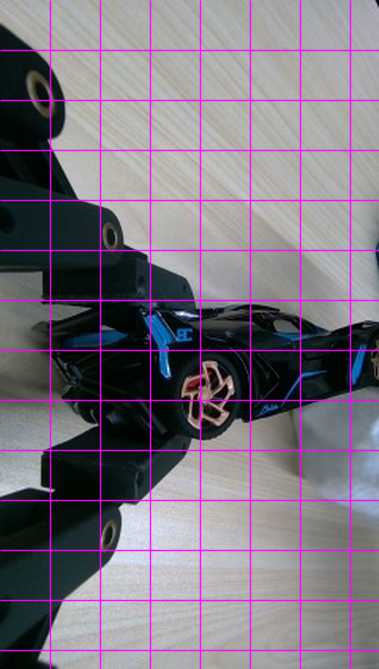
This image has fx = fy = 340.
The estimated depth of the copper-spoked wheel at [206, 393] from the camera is 7 centimeters.
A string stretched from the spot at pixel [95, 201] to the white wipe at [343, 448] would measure 16 centimeters.
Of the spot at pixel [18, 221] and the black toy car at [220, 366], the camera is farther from the black toy car at [220, 366].
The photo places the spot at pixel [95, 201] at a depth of 14 centimeters.
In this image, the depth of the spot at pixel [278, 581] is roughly 19 centimeters.
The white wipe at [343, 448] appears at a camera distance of 17 centimeters.
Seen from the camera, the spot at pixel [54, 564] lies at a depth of 5 centimeters.
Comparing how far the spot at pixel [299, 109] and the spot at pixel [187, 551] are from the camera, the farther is the spot at pixel [299, 109].
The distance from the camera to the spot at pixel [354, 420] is 17 centimeters.
